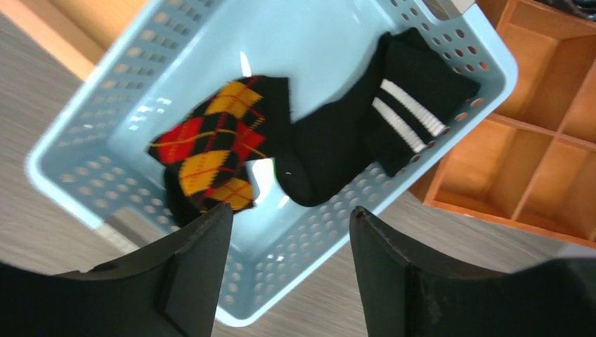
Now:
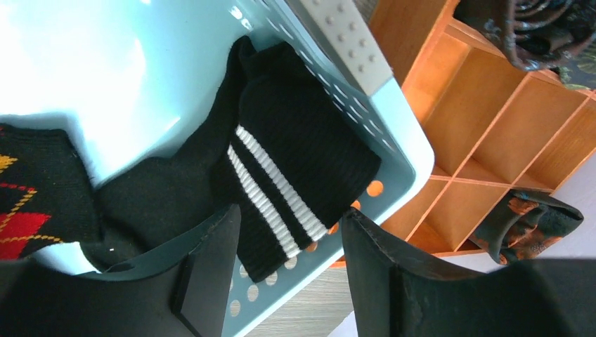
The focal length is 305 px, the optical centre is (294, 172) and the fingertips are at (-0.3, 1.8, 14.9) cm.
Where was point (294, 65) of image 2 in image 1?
[419, 41]
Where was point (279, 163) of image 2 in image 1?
[411, 92]
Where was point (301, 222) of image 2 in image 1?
[424, 123]
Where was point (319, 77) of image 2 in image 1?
[433, 43]
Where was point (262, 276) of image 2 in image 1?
[396, 167]
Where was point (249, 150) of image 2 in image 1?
[390, 93]
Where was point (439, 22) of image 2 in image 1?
[511, 0]
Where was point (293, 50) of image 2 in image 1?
[417, 30]
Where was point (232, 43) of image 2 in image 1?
[380, 35]
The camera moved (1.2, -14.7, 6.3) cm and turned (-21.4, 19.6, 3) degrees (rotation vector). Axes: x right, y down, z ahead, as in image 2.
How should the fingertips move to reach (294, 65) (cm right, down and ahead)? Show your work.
Same point in image 1: (419, 41)
Lens distortion: small
With the camera's turn undone = (419, 41) rotated by (21.4, -19.6, -3) degrees = (313, -114)
Shift in y = -114 − 65 = -179 px
Pixels from centre = -114 − 172 = -286 px
Depth = (focal length × move down − pixels from centre × move ahead) / shift = (305 × (-14.7) − (-286) × 6.3) / (-179) = (-4483.5 − (-1801.8)) / (-179) = -2681.7 / (-179) = 15.0 cm
Right of the camera = (x − centre x) × depth / focal length = (294 − 294) × 15.0 / 305 = 0.0 cm
Down from the camera = (y − centre y) × depth / focal length = (65 − 172) × 15.0 / 305 = -5.3 cm
From the fingertips = (right, down, depth) − fingertips = (0.0, -5.3, 15.0) − (-0.3, 1.8, 14.9) = (0.3, -7.1, 0.1) cm
Between the fingers? no
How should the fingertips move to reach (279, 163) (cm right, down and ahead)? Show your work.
Same point in image 1: (411, 92)
Lens distortion: small
With the camera's turn undone = (411, 92) rotated by (21.4, -19.6, -3) degrees = (303, -43)
Shift in y = -43 − 163 = -206 px
Pixels from centre = -43 − 172 = -215 px
Depth = (focal length × move down − pixels from centre × move ahead) / shift = (305 × (-14.7) − (-215) × 6.3) / (-206) = (-4483.5 − (-1354.5)) / (-206) = -3129 / (-206) = 15.2 cm
Right of the camera = (x − centre x) × depth / focal length = (279 − 294) × 15.2 / 305 = -0.7 cm
Down from the camera = (y − centre y) × depth / focal length = (163 − 172) × 15.2 / 305 = -0.4 cm
From the fingertips = (right, down, depth) − fingertips = (-0.7, -0.4, 15.2) − (-0.3, 1.8, 14.9) = (-0.4, -2.2, 0.3) cm
Between the fingers? no
